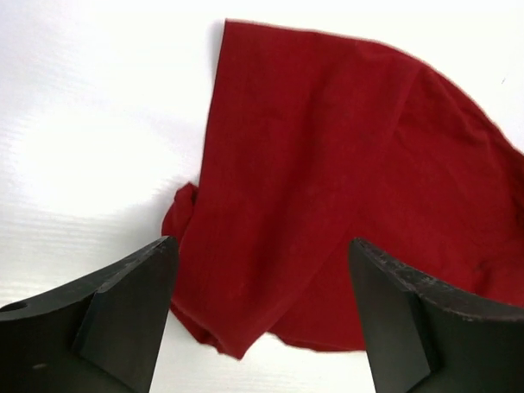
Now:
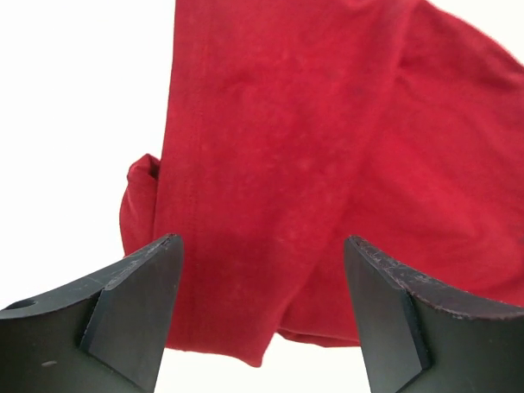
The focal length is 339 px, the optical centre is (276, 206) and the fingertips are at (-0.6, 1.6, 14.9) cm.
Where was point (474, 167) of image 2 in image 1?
[443, 207]
